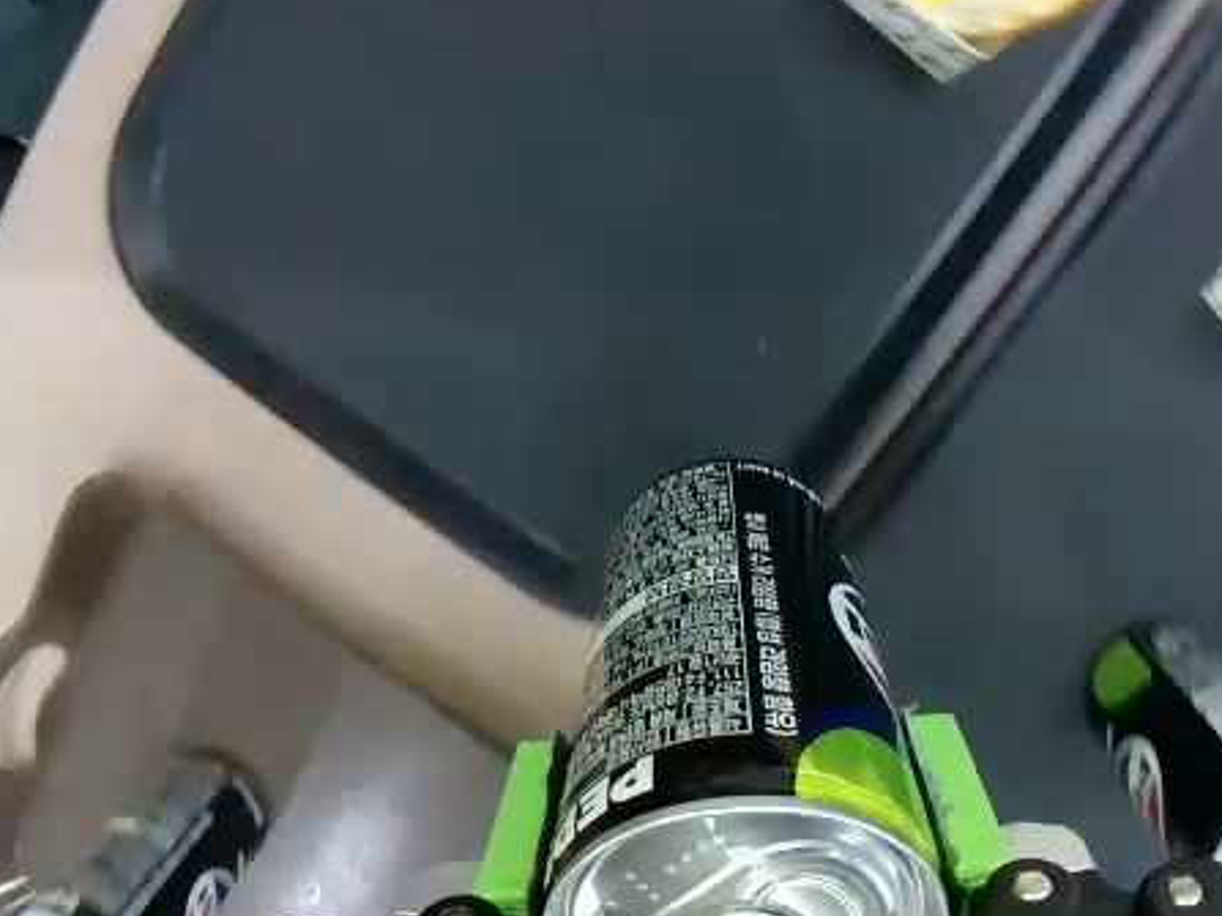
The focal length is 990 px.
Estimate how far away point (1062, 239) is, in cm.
29.2
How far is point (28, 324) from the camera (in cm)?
30.6
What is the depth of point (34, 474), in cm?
32.3
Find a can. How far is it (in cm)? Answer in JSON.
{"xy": [742, 862], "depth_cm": 11.1}
